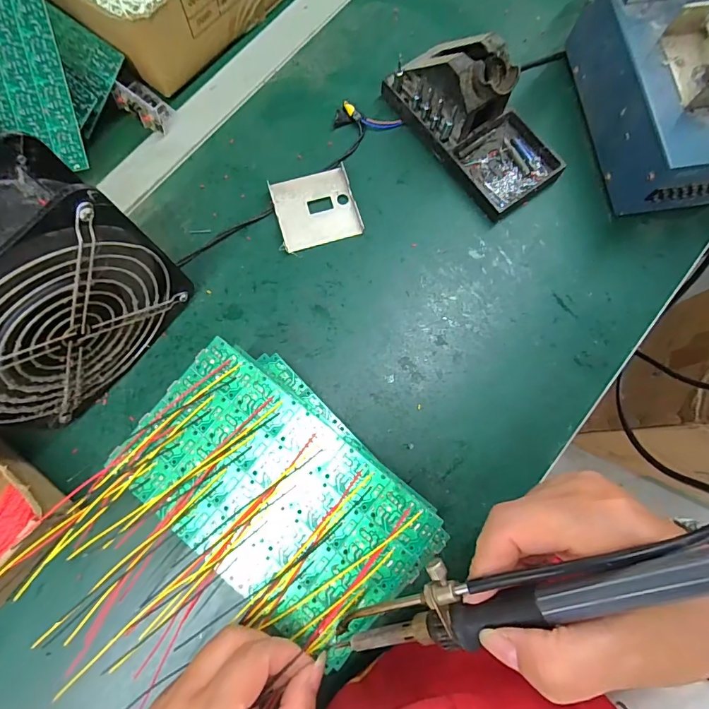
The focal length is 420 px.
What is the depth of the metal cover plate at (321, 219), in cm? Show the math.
Endpoints: (276, 219), (354, 199)
Actual size ≈ 7.0 cm
Size in pixels = √((354 - 276)² + (219 - 199)²) = 81 px
Depth = focal length · actual size / size in pixels = 420 · 7.0 / 81 = 36.3 cm
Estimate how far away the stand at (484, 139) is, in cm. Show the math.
Endpoints: (428, 49), (532, 196)
Actual size ≈ 14.9 cm
Size in pixels = √((532 - 428)² + (196 - 49)²) = 180 px
Depth = focal length · actual size / size in pixels = 420 · 14.9 / 180 = 34.8 cm
